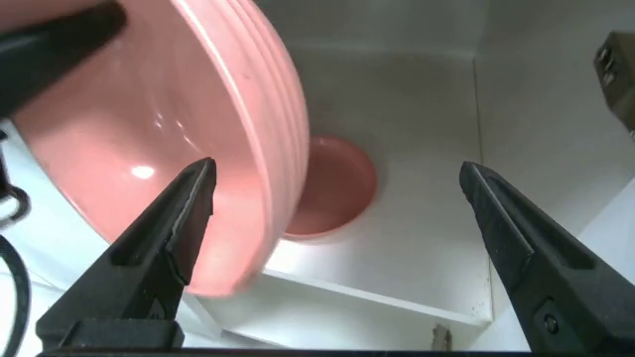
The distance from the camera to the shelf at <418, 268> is 35.1 cm.
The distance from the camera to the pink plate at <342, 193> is 42.3 cm.
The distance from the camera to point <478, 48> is 56.9 cm.
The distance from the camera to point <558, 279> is 7.1 cm.
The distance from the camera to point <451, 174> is 43.9 cm.
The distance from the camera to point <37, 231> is 33.6 cm.
